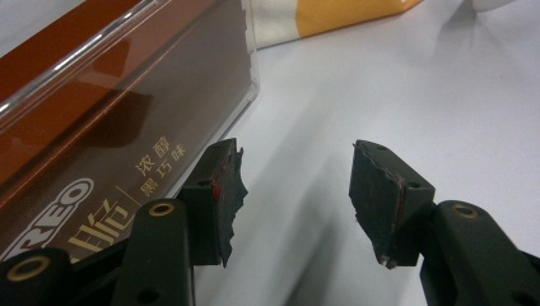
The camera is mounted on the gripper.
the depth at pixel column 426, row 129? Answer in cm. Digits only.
14.0
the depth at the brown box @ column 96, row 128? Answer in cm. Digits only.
7.6
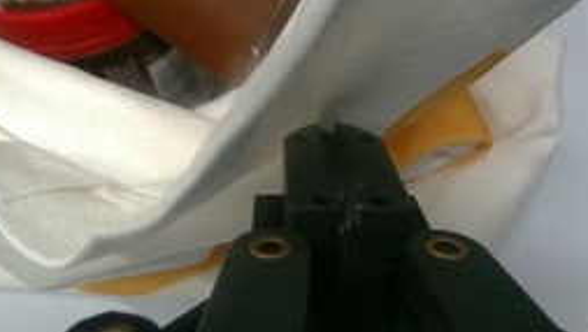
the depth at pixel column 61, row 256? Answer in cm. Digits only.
9.9
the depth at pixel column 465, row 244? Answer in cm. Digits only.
7.3
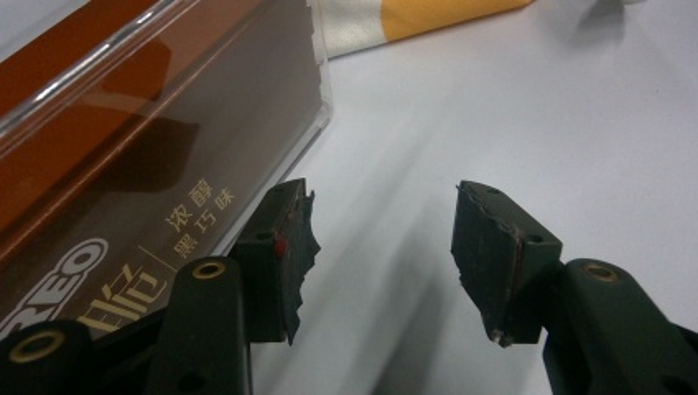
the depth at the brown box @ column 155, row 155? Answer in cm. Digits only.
8.1
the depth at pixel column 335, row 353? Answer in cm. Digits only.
10.8
